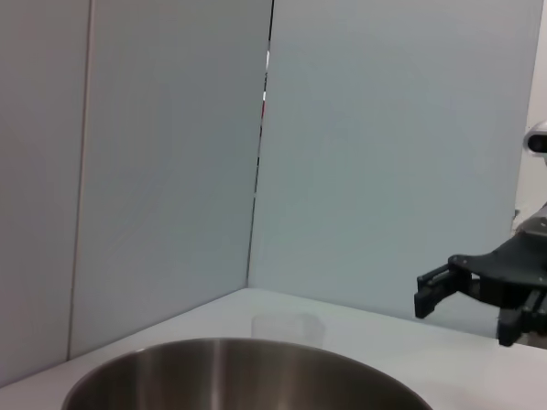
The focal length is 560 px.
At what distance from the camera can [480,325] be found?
81.4 centimetres

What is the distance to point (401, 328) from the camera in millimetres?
801

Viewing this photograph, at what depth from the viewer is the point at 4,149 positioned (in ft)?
1.573

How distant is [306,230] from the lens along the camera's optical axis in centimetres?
90.9

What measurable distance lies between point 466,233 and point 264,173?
333 mm

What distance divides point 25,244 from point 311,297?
500 mm

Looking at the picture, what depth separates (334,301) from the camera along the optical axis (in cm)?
89.2

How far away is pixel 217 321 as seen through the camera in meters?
0.751

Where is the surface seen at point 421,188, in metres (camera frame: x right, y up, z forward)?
(0.221, 0.025, 0.837)

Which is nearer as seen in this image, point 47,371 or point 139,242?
point 47,371

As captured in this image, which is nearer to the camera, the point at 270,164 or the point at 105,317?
the point at 105,317

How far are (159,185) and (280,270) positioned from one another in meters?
0.313

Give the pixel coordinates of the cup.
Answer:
[287, 328]

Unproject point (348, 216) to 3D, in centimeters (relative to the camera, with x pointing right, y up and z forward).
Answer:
(11.9, -1.8, 88.1)

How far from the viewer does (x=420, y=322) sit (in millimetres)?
835

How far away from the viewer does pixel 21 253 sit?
51.2cm

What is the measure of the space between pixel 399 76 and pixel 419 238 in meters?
0.246

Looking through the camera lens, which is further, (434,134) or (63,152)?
(434,134)
